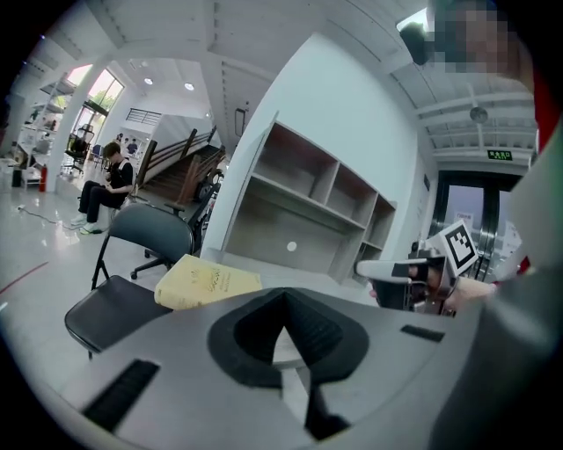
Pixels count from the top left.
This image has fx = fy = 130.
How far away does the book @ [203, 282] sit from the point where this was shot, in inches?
9.6 in.
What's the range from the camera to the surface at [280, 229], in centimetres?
61.2 cm.
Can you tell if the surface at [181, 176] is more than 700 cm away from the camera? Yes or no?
No.
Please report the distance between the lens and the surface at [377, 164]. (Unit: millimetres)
726 mm.
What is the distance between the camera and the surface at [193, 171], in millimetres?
2612 mm.
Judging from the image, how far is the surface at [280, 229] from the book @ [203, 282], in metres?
0.412 m.
